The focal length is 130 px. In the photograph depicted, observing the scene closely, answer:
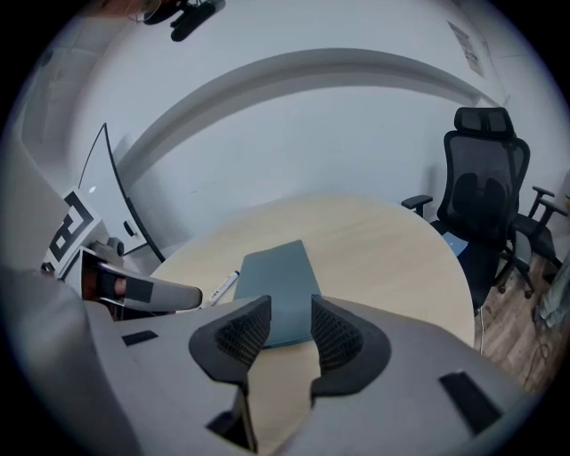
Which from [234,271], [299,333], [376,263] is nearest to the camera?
[299,333]

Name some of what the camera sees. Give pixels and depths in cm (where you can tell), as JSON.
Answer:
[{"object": "black office chair", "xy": [485, 206]}, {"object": "teal notebook", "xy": [278, 286], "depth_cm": 23.8}]

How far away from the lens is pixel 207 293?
27.9 cm

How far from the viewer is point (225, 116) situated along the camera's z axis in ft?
2.37

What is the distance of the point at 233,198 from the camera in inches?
38.74

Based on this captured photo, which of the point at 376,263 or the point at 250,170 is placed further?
the point at 250,170

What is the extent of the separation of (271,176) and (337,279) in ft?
2.76

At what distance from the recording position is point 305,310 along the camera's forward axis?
0.582 feet

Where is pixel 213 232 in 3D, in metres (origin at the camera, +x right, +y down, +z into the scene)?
(-0.430, 0.033, 0.729)

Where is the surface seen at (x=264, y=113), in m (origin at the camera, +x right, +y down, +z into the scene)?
(-0.142, -0.741, 0.723)

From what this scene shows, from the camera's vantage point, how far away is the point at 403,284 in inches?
6.70

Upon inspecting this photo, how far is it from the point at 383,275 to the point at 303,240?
0.22 meters

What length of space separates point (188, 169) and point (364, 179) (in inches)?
53.74

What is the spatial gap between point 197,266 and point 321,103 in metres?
1.12

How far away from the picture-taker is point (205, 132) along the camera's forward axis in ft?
2.51

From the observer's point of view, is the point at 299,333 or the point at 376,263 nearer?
the point at 299,333

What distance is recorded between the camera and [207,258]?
45.0 centimetres

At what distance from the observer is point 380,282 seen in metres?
0.19
